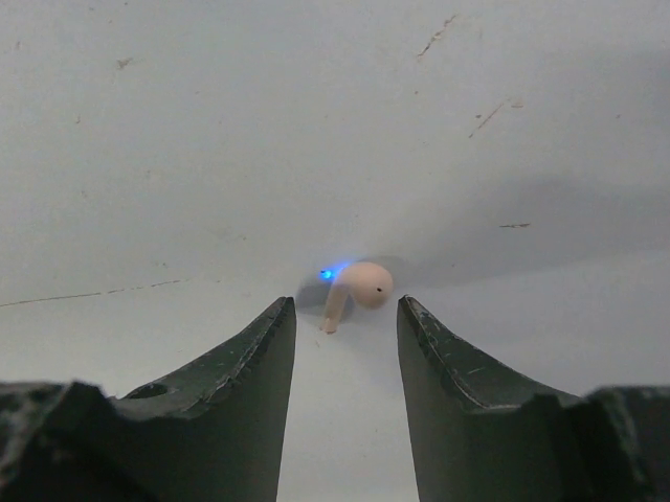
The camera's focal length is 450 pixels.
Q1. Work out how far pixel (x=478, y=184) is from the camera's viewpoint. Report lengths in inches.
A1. Close to 5.6in.

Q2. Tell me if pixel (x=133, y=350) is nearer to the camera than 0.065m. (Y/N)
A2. N

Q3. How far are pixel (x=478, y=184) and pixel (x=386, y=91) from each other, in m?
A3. Just about 0.042m.

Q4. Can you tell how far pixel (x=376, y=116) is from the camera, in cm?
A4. Pixel (x=376, y=116) sits about 12.9cm away.

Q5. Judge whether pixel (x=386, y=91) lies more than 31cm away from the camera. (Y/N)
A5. N

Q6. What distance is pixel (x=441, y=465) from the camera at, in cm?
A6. 7.9cm.

